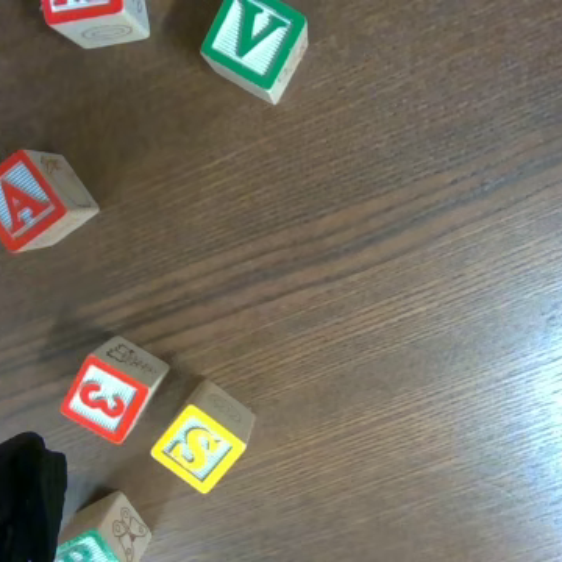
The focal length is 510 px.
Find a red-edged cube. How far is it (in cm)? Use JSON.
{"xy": [122, 373], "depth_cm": 20.9}
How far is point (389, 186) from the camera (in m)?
0.221
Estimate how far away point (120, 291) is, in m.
0.234
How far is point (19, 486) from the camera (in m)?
0.080
